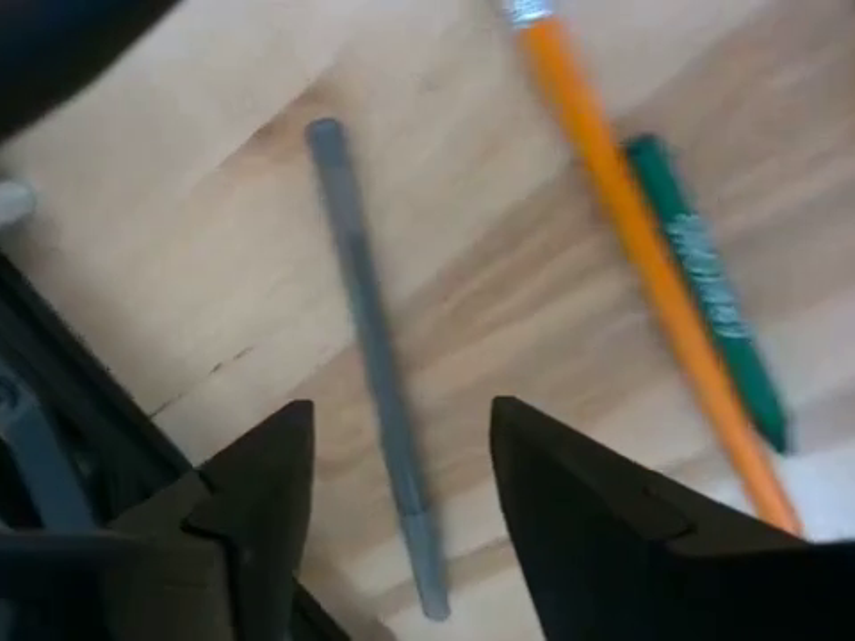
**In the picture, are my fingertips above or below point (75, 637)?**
above

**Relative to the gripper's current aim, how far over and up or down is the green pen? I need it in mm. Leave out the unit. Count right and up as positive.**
(+74, +16)

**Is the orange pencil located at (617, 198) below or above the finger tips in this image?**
above

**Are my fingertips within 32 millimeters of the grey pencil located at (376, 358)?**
nope

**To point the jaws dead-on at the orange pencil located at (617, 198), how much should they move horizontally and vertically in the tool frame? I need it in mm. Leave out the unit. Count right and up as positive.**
(+50, +38)

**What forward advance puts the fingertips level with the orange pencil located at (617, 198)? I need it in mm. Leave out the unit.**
38

